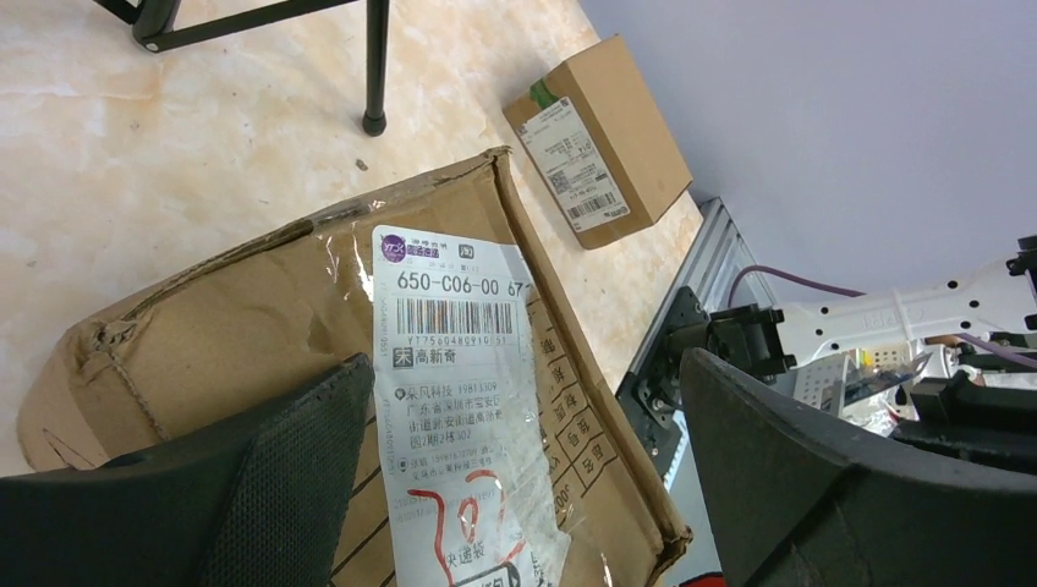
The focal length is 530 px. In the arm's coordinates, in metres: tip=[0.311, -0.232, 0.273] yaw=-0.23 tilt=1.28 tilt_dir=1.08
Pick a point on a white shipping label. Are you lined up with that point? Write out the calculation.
White shipping label: pixel (552, 133)
Where the gripper would land if it went straight down: (467, 375)
Error right in the picture ~ 0.217 m
Error up in the picture ~ 0.288 m
Picture right, in the arm's axes = (cos(yaw), sin(yaw)) = (cos(-0.23), sin(-0.23)) = (0.974, -0.228)
Picture up, in the arm's axes = (-sin(yaw), cos(yaw)) = (0.228, 0.974)
Move = error right * picture right + error up * picture up = 0.217 * (0.974, -0.228) + 0.288 * (0.228, 0.974) = (0.277, 0.231) m
Goal = tip + move = (0.311, -0.232) + (0.277, 0.231) = (0.588, -0.001) m
Distance to move = sqrt(0.277**2 + 0.231**2) = 0.361 m
Lined up (within 0.02 m)? 0.361 >= 0.02, so no
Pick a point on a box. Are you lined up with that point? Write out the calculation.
Box: pixel (588, 122)
Where the gripper would land if it went straight down: (467, 375)
Error right in the picture ~ 0.226 m
Error up in the picture ~ 0.282 m
Picture right, in the arm's axes = (cos(yaw), sin(yaw)) = (cos(-0.23), sin(-0.23)) = (0.974, -0.228)
Picture up, in the arm's axes = (-sin(yaw), cos(yaw)) = (0.228, 0.974)
Move = error right * picture right + error up * picture up = 0.226 * (0.974, -0.228) + 0.282 * (0.228, 0.974) = (0.284, 0.223) m
Goal = tip + move = (0.311, -0.232) + (0.284, 0.223) = (0.595, -0.009) m
Distance to move = sqrt(0.284**2 + 0.223**2) = 0.361 m
Lined up (within 0.02 m)? 0.361 >= 0.02, so no
